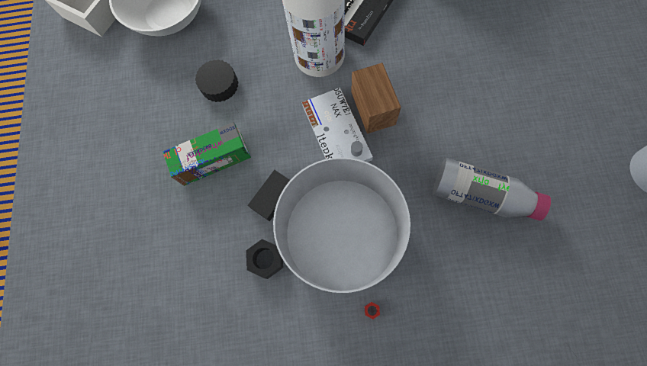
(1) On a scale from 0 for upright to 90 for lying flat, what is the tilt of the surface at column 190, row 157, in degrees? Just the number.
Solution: 90
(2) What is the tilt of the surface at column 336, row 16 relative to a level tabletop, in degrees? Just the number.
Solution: 90
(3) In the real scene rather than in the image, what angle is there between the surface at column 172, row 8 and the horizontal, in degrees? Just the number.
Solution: 0
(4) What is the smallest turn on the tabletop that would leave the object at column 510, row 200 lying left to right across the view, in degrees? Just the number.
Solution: 19
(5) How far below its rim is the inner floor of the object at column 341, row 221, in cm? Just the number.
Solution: 7.6
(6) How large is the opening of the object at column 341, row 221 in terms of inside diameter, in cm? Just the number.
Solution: 13.3
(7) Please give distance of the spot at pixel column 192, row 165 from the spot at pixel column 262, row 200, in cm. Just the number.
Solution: 9.1
